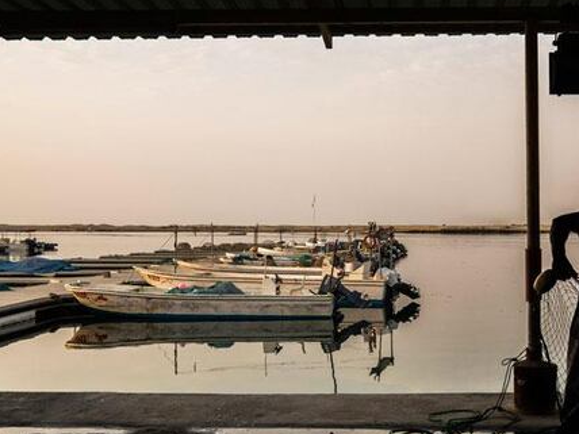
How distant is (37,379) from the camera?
55.7ft

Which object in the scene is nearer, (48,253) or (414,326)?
(414,326)

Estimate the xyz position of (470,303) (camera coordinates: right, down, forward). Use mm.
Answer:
(9429, 4553, 33654)

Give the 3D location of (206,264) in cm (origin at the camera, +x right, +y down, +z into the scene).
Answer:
(-425, 249, 3563)

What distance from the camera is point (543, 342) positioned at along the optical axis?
6.15 metres

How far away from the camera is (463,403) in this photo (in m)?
6.22

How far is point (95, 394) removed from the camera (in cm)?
742

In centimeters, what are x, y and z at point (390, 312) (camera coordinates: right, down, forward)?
(440, 420, 2853)

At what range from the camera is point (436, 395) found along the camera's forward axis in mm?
6701

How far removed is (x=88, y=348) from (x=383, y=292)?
11897 mm

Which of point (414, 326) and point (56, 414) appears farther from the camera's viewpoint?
point (414, 326)

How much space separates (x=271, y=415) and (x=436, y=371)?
40.0ft

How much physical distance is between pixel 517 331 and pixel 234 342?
10.3 meters

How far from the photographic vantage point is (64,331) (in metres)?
25.3

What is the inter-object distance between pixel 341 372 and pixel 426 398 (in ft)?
38.3

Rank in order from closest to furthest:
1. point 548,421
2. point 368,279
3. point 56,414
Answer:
point 548,421 < point 56,414 < point 368,279

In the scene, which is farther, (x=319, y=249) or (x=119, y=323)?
(x=319, y=249)

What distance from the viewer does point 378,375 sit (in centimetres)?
1767

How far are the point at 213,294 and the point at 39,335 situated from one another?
585cm

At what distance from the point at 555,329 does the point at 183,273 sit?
24.7m

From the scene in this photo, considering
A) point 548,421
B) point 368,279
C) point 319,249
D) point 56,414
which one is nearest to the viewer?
point 548,421

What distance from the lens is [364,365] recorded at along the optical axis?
755 inches

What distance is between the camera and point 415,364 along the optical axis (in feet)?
61.2
